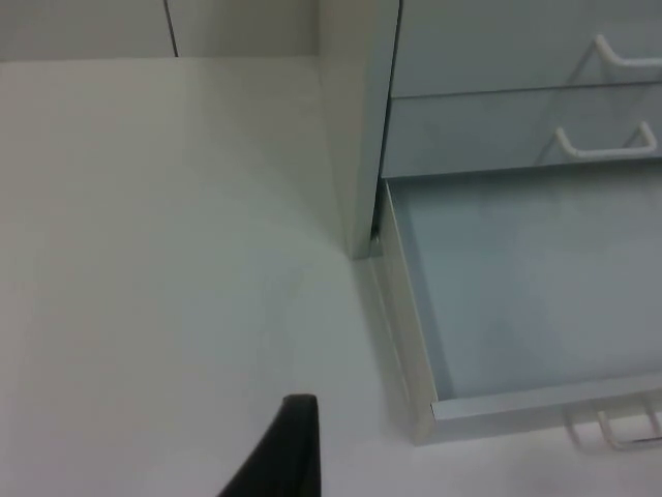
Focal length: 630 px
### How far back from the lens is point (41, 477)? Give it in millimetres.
427 millimetres

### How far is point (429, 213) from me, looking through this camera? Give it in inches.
21.6 inches

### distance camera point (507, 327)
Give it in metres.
0.505 metres

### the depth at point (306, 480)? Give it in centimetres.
9.2 centimetres

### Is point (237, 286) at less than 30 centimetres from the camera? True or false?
false

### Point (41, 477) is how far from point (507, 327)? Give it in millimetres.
353 millimetres

